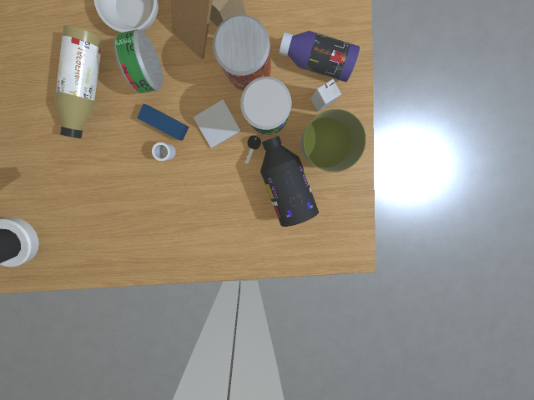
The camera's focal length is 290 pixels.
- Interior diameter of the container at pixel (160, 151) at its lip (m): 0.022
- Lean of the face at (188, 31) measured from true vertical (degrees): 29
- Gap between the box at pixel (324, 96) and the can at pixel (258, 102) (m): 0.042
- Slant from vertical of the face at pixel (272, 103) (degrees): 90
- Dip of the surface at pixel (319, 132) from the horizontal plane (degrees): 0
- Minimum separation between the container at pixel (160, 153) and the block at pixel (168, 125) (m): 0.015
